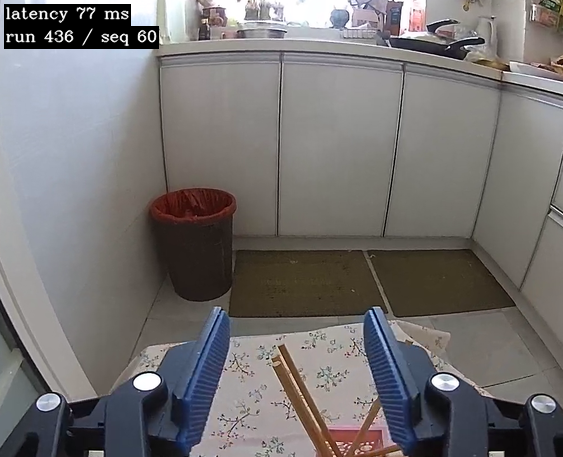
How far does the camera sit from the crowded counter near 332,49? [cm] Depth: 96.1 cm.
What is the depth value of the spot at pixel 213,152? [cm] Approximately 112.5 cm.
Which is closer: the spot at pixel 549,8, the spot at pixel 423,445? Looks like the spot at pixel 423,445.
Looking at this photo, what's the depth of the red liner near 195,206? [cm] 111.9 cm.
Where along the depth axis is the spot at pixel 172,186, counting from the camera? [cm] 118.1 cm from the camera.
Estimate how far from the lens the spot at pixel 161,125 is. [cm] The camera is 107.5 cm from the spot at pixel 161,125.
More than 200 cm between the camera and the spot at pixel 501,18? no
